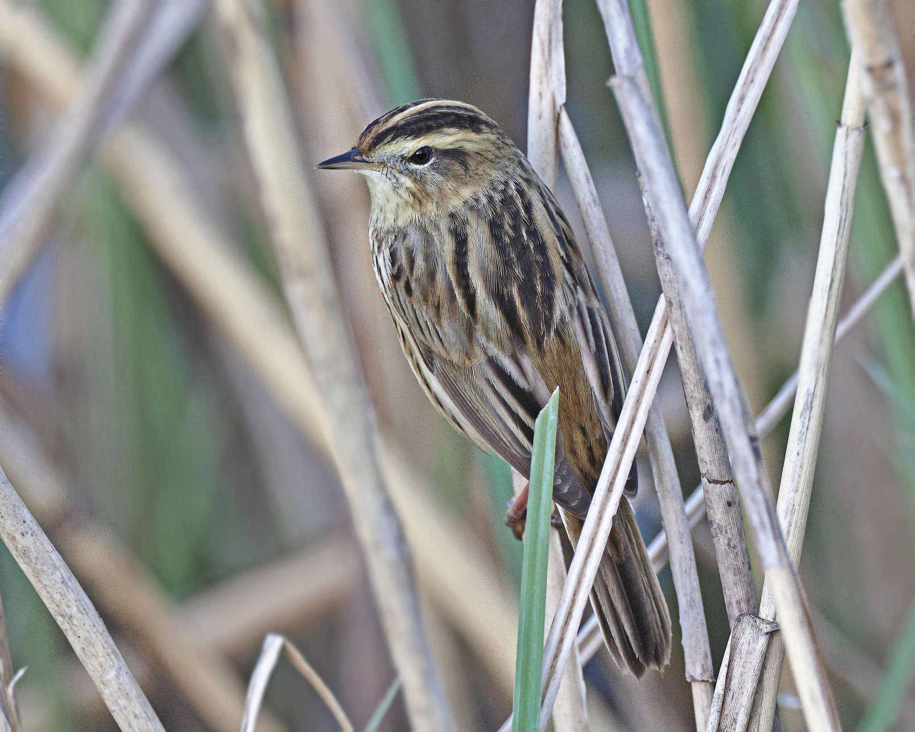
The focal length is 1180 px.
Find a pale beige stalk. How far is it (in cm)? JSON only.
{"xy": [599, 514], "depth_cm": 20.5}
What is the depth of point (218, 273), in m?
0.28
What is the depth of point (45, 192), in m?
0.25
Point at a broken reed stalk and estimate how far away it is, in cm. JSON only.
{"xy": [655, 423], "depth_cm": 22.4}
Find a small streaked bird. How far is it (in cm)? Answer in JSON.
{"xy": [505, 328], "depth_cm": 24.2}
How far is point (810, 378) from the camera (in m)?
0.21
